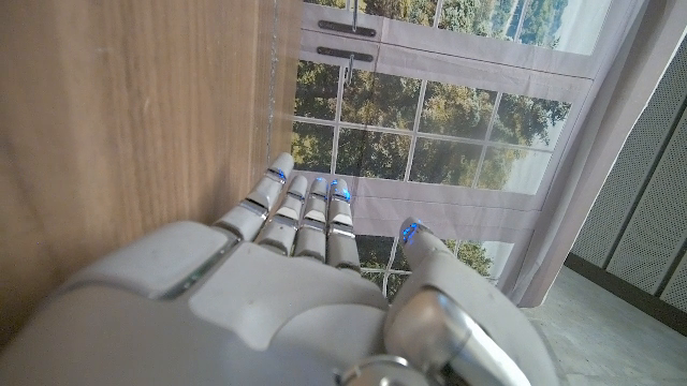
* **camera-to-surface at x=201, y=315 distance (cm):** 5
* **the surface at x=418, y=58 depth from viewpoint (cm):** 55
* **the surface at x=142, y=59 or the surface at x=552, y=204 nearer camera:** surface at x=142, y=59
* **the surface at x=588, y=326 distance from viewpoint (cm):** 86
